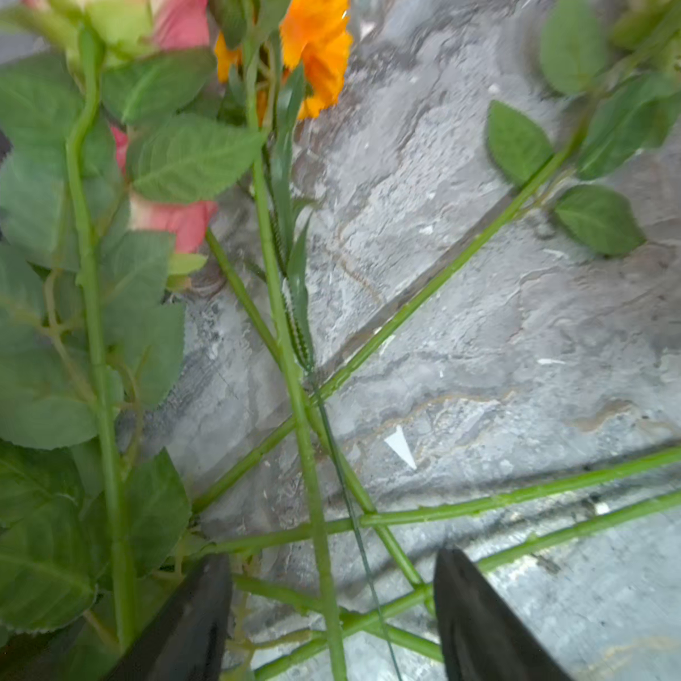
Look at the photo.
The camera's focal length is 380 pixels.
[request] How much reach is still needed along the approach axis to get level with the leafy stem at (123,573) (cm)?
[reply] Around 1.9 cm to go.
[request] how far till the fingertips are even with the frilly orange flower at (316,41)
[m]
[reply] Approx. 0.152 m.
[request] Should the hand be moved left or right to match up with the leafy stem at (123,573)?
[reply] Left, judging by the image.
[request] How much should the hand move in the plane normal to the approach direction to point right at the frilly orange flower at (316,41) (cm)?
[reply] The gripper should go 0.7 cm to the left and 12.7 cm up.
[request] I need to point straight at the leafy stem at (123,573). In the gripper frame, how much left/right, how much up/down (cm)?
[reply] To center the leafy stem at (123,573) on the tool axis, the gripper moves 6.9 cm to the left and 3.1 cm down.
